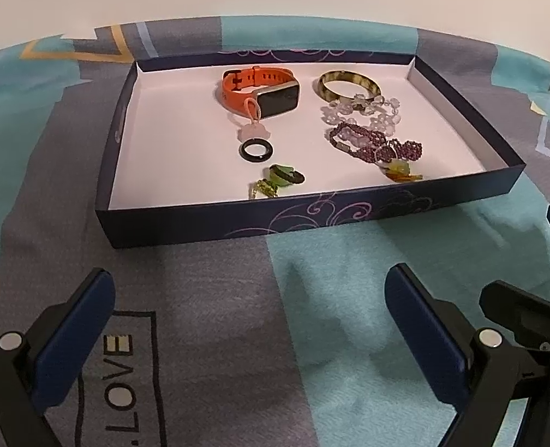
The z-distance from the camera to the point at 5,360 is 5 centimeters.
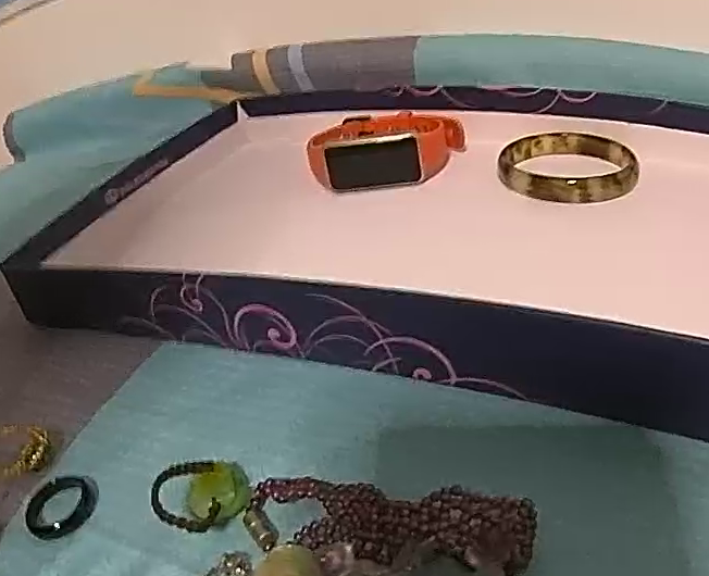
The z-distance from the camera to the point at 193,192 is 35 centimeters.
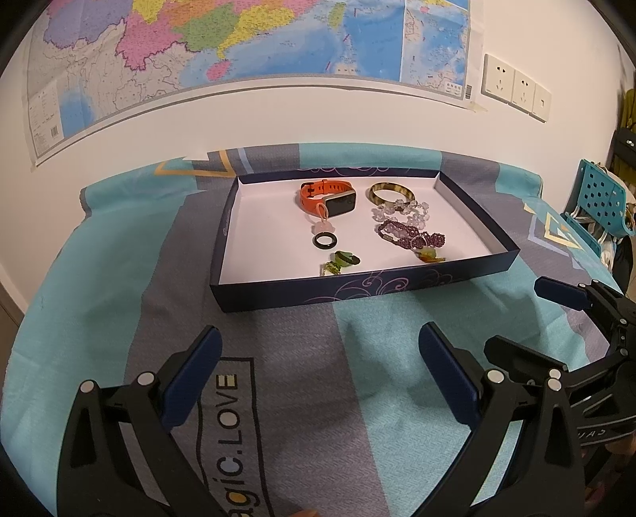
The z-distance from the camera to the point at 330,442 is 11 centimeters.
